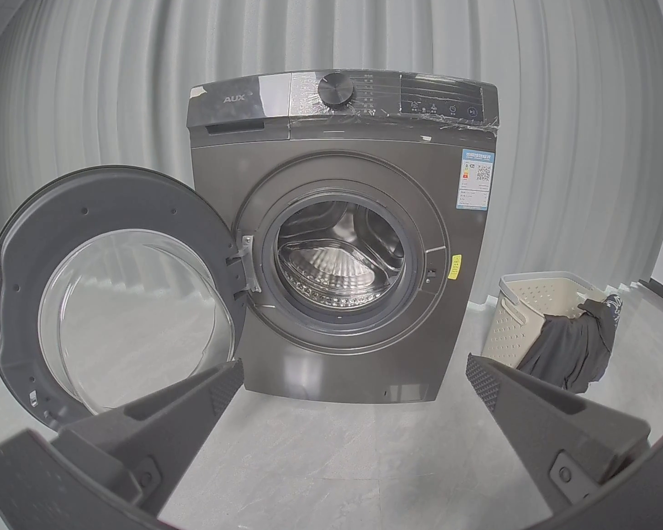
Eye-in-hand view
Find the depth of the machine seen at (x=342, y=239). Roughly is fine.
0.77 metres
Find the depth of the spot at (x=223, y=202). Roughly is fine.
0.45 metres
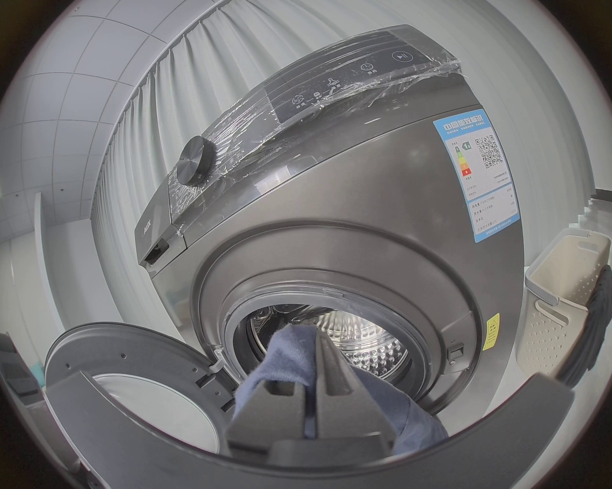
Find the depth of the spot at (x=309, y=297). Roughly is fine.
0.17 metres
Find the depth of the spot at (x=344, y=105). Roughly is fine.
0.11 metres
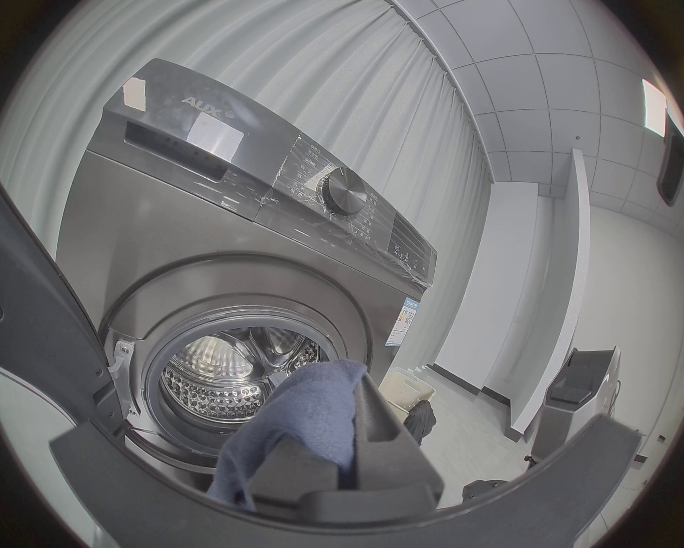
Find the depth of the spot at (x=449, y=159). Roughly is fine.
1.28 metres
Find the depth of the spot at (x=445, y=269). Roughly is fine.
1.60 metres
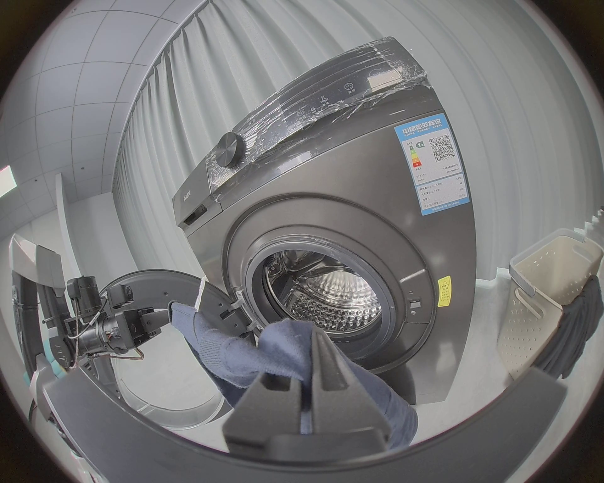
Find the depth of the spot at (x=232, y=322). Roughly is fine.
0.36 metres
Find the depth of the spot at (x=368, y=204). Roughly is fine.
0.20 metres
